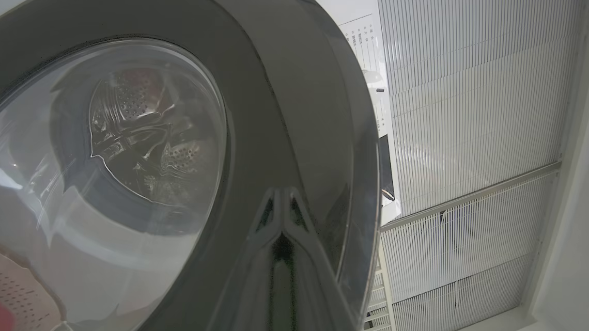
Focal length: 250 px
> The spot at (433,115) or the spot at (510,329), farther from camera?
the spot at (510,329)
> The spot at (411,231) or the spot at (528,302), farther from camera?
the spot at (528,302)
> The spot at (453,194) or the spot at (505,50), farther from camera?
the spot at (453,194)
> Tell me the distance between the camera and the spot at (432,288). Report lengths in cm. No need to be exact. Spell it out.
two hundred five centimetres
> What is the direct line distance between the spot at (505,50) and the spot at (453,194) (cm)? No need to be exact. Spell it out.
eighty-eight centimetres
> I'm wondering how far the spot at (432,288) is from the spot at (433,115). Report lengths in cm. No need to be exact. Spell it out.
one hundred forty-six centimetres
